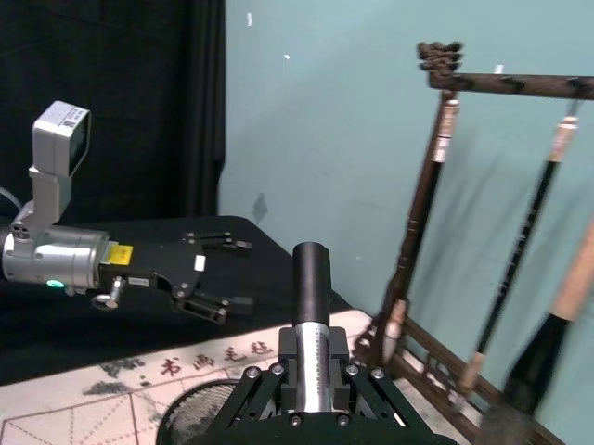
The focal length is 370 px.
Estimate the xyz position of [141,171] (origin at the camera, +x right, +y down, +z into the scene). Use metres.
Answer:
(-0.386, -0.128, 0.918)

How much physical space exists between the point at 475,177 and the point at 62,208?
16.10 inches

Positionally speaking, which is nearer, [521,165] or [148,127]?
[521,165]

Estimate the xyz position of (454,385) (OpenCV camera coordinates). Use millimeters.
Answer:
(142, 145, 322)

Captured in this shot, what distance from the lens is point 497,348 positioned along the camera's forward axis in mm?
389

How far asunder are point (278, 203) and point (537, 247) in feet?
1.643

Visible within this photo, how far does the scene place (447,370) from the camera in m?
0.326

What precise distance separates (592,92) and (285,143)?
1.828 feet

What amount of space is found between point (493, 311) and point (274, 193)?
1.849 feet

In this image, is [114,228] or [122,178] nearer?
[114,228]

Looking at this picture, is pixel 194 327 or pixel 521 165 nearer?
pixel 521 165

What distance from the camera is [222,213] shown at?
1.037m

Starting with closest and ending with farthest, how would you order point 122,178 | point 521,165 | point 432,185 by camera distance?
point 432,185, point 521,165, point 122,178

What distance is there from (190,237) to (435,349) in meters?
0.269

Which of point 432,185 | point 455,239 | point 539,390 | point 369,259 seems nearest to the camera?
point 539,390

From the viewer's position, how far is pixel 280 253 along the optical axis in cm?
73.2

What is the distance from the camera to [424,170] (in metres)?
0.328

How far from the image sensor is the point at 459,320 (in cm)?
42.8

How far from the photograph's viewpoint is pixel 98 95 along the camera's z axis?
799 mm

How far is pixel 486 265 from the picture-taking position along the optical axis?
15.62 inches

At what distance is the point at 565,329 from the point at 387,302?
6.63 inches

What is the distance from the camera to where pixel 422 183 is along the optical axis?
1.084ft

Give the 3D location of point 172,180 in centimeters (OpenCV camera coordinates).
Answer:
(-32.9, -11.4, 97.9)
